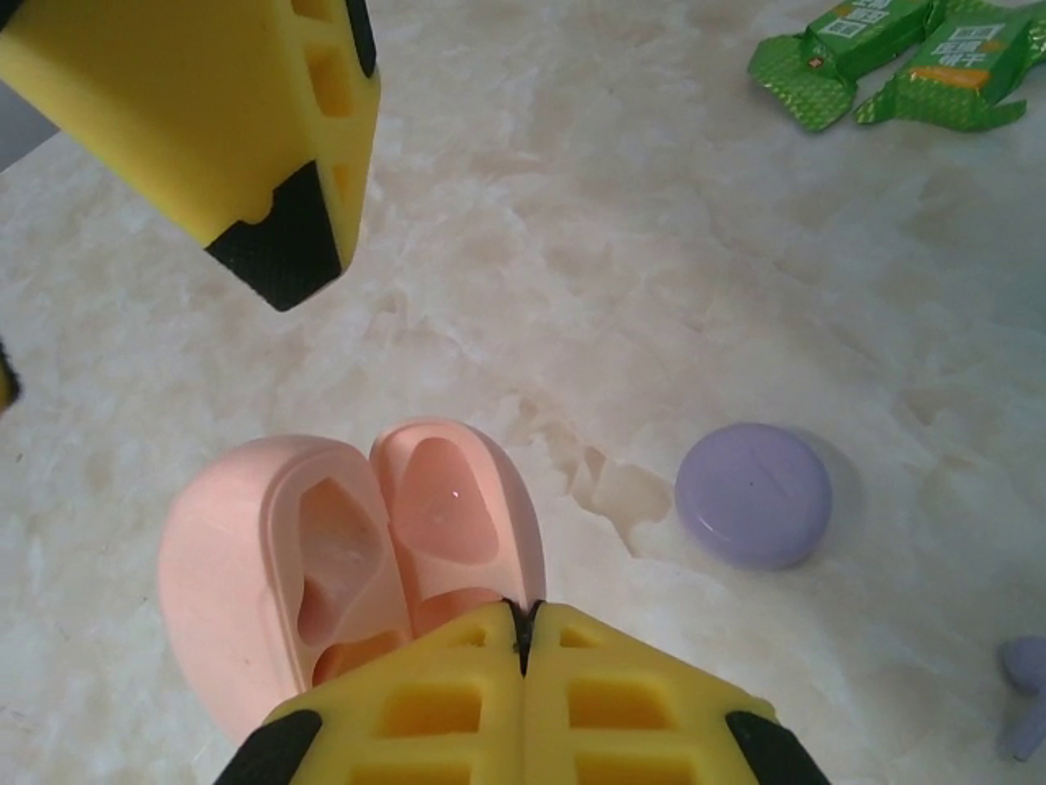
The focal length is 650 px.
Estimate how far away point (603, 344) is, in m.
0.271
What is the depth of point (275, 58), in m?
0.083
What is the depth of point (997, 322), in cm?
23.0
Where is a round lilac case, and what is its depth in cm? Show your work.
Pixel: (755, 496)
Edge pixels: (675, 497), (831, 497)
Size in pixels = 831 − 675 = 156 px
True size ≈ 4.8 cm
Distance from the camera = focal length × true size ÷ size in pixels = 650 × 4.8 ÷ 156 = 20.0 cm
